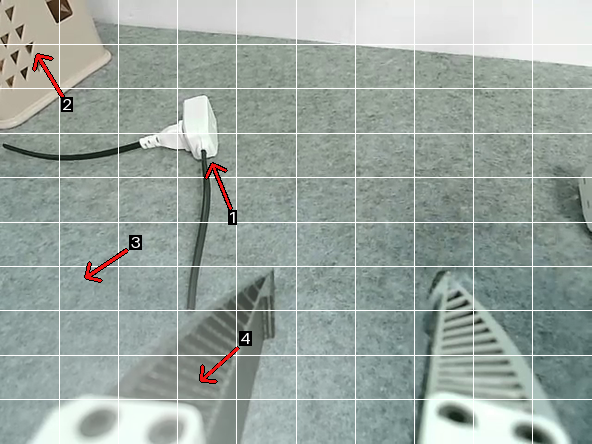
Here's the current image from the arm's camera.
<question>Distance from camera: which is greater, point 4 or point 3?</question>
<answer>Point 3.</answer>
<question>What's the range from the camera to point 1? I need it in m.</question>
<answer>0.322 metres.</answer>
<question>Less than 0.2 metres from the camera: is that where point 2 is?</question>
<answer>No.</answer>
